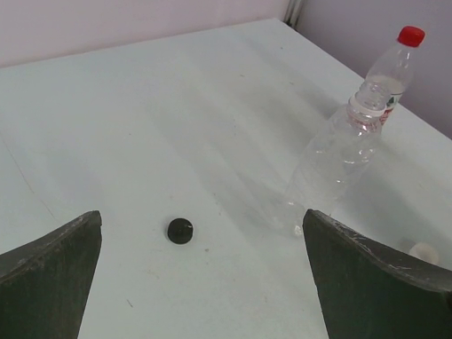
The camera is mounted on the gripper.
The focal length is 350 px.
Prompt: How far must the fingertips go to be at the bottle at pixel [332, 163]? [millimetres]
Response: 225

